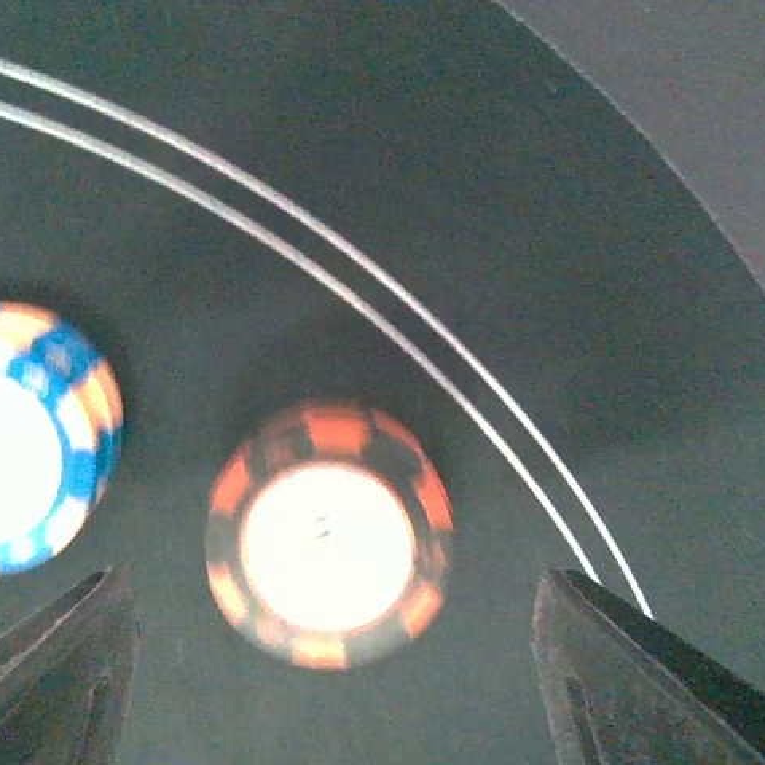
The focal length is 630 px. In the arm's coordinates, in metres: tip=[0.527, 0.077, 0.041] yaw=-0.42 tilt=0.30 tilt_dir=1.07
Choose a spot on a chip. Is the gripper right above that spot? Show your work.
Chip: pixel (330, 534)
Going straight down, the gripper lands at: (336, 589)
Error right in the picture ≈ -0.001 m
Error up in the picture ≈ 0.009 m
Picture right, in the arm's axes = (cos(yaw), sin(yaw)) = (cos(-0.42), sin(-0.42)) = (0.913, -0.408)
Picture up, in the arm's axes = (-sin(yaw), cos(yaw)) = (0.408, 0.913)
Move = error right × picture right + error up × picture up = -0.001 × (0.913, -0.408) + 0.009 × (0.408, 0.913) = (0.003, 0.009) m
New position = tip + move = (0.527, 0.077) + (0.003, 0.009) = (0.530, 0.086) m
Length of the move = √(0.003² + 0.009²) = 0.009 m
Lined up (within 0.02 m)? 0.009 < 0.02, so yes
